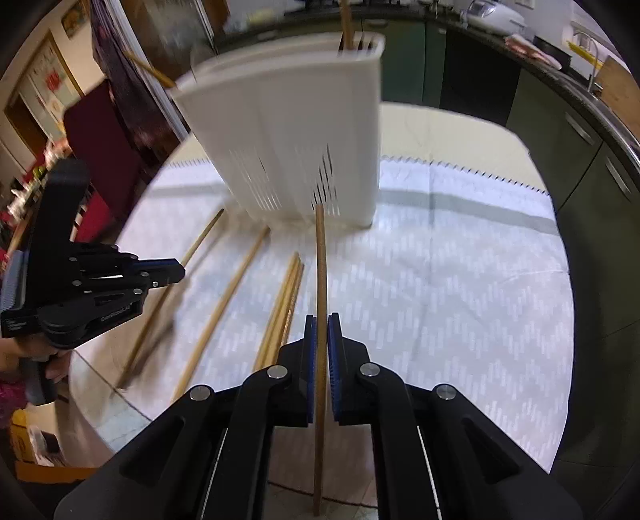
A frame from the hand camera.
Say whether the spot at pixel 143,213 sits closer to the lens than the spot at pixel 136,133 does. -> Yes.
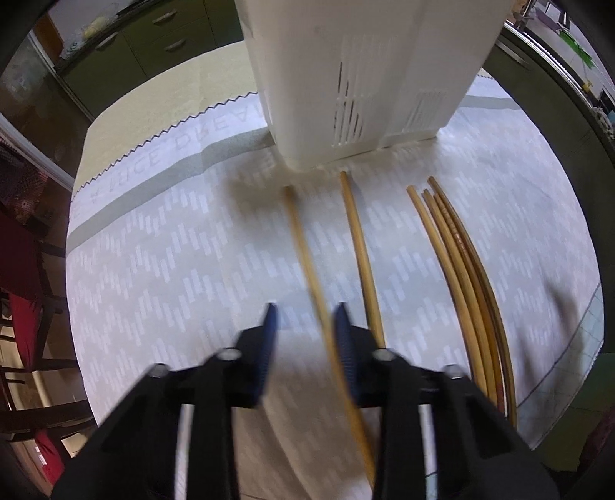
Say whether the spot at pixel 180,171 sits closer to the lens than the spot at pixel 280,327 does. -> No.
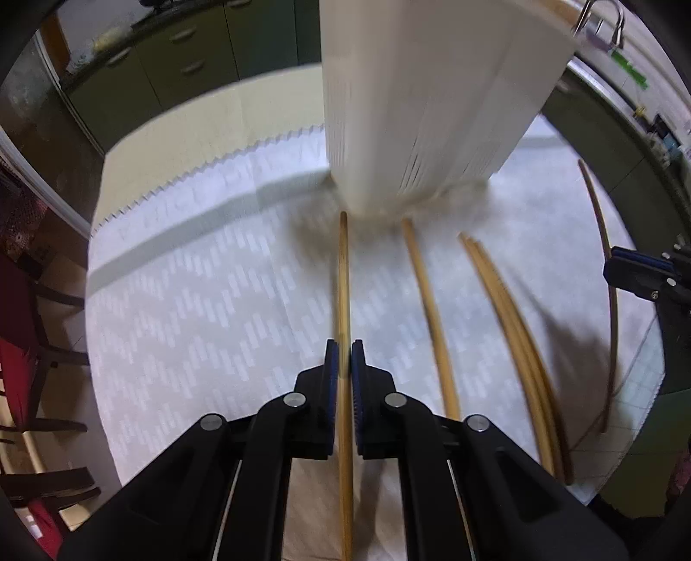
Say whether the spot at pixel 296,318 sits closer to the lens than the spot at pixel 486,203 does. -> Yes.
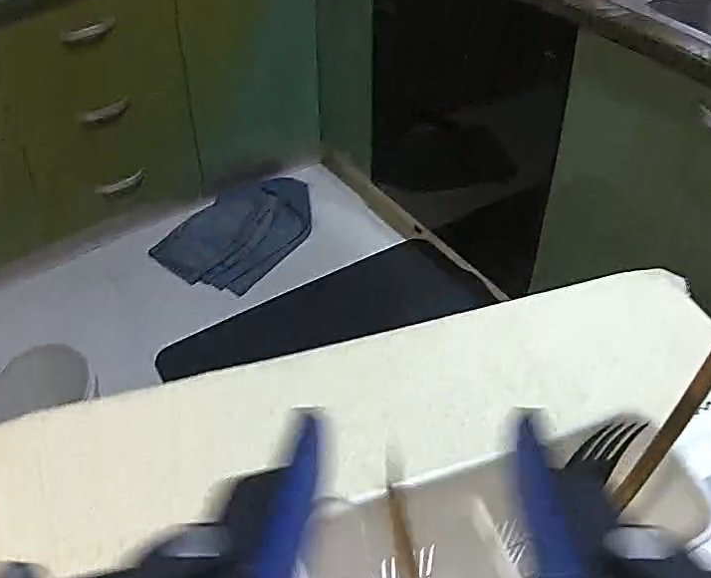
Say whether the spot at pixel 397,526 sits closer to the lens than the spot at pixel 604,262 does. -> Yes.
